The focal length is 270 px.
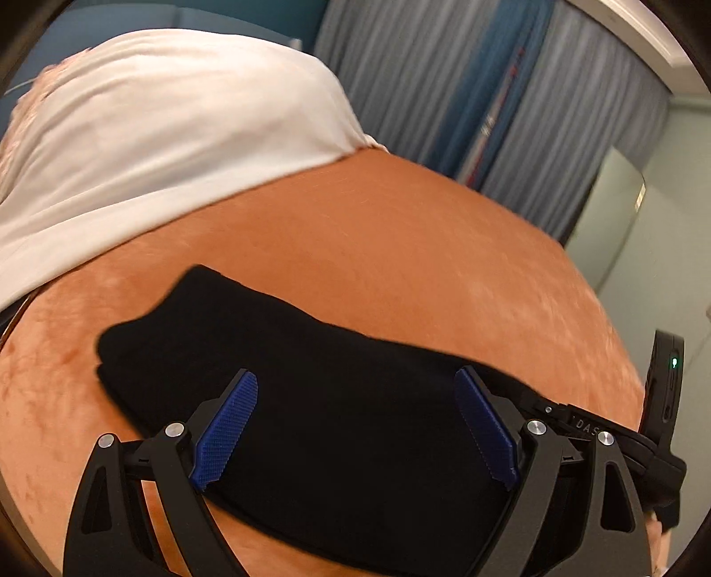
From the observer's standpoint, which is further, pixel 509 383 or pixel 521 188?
pixel 521 188

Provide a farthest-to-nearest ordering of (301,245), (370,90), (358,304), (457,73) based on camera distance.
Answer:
(370,90)
(457,73)
(301,245)
(358,304)

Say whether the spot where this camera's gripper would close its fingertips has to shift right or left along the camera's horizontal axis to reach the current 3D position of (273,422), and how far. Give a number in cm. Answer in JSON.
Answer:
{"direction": "left", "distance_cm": 6.1}

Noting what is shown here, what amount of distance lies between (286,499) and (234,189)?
507 millimetres

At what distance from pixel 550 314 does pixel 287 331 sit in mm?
564

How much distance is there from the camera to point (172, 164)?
0.367m

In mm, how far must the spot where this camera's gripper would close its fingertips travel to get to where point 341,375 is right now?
103

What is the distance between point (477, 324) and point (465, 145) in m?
1.794

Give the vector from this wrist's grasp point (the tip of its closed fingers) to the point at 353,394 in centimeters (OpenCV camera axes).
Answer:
(-0.2, 4.6, 8.9)

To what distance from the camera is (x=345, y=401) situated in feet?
0.699

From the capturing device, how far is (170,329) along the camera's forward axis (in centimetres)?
19.9

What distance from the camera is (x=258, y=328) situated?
24.0 centimetres

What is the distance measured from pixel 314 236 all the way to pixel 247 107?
14.67 inches

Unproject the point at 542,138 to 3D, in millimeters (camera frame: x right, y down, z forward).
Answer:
(1324, -1139, 1392)

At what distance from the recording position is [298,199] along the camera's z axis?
1.733 feet

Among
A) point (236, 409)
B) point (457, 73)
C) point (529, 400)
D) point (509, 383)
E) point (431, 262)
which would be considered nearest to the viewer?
point (236, 409)

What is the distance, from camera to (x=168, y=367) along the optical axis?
0.179 m

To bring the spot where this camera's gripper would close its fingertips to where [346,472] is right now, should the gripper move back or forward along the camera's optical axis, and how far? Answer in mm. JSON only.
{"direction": "forward", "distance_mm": 40}

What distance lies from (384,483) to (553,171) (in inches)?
86.70

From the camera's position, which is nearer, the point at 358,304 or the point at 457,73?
the point at 358,304

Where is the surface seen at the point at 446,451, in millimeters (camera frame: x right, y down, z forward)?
(76, 132, 201)

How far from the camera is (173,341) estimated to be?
0.645 ft

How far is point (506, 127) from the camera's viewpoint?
145.9 centimetres

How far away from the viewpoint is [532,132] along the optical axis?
1403mm

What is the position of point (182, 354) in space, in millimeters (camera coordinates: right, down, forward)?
(-145, 47, 194)

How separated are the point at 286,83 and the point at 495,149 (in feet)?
5.326

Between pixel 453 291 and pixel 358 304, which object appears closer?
pixel 358 304
